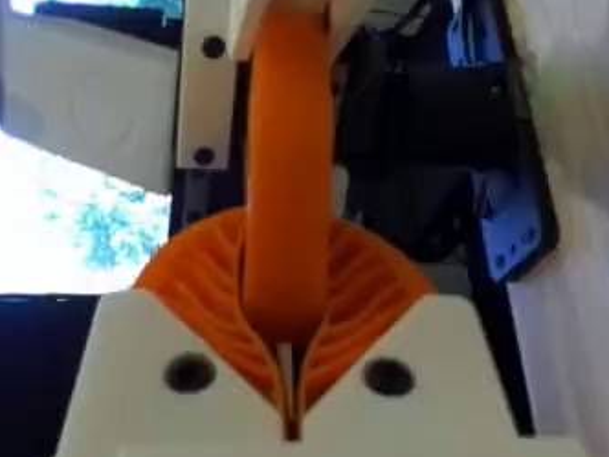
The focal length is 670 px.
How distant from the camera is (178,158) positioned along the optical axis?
245mm

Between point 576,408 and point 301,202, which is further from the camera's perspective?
point 576,408

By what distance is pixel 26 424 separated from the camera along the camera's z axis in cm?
170.2

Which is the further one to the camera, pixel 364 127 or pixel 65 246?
pixel 65 246

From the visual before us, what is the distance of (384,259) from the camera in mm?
177

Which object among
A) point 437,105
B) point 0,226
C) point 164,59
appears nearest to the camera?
point 164,59

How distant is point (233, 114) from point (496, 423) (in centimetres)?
14.1

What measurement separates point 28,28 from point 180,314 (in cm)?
17.0

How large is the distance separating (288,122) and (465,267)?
1714mm

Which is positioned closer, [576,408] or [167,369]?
[167,369]

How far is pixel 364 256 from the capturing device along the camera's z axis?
0.18 meters

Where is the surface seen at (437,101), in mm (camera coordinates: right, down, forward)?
(77, -75, 394)

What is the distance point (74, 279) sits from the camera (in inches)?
95.98

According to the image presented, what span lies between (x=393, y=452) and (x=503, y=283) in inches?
12.36

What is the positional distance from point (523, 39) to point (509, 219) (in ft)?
0.35

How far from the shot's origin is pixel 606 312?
0.32m

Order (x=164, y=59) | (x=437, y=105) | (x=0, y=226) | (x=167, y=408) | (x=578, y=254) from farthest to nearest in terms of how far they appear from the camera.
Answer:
(x=0, y=226), (x=437, y=105), (x=578, y=254), (x=164, y=59), (x=167, y=408)

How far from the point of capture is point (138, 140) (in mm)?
268

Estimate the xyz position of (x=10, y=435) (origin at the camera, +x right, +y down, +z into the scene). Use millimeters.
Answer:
(-741, 520, 1684)

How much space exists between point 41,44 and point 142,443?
0.643 feet

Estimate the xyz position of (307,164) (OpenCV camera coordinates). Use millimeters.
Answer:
(1, -16, 167)

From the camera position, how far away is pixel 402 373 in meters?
0.15

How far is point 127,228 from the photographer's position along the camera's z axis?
2553 millimetres
